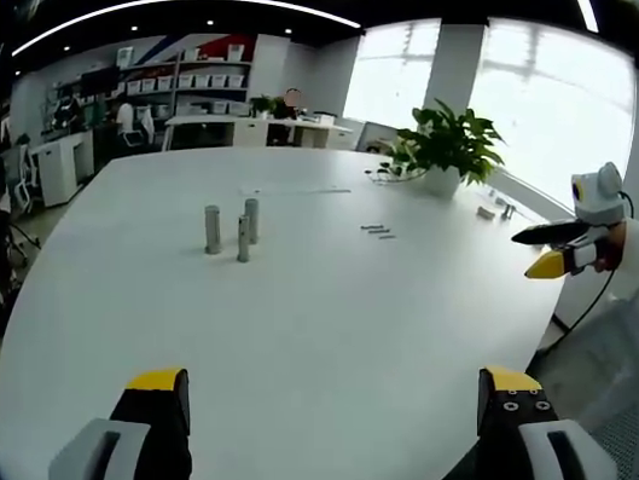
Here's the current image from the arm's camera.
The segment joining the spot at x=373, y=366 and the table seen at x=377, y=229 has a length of 31.6cm.
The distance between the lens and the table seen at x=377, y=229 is 49.4cm.
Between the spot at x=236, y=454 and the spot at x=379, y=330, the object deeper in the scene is the spot at x=379, y=330.
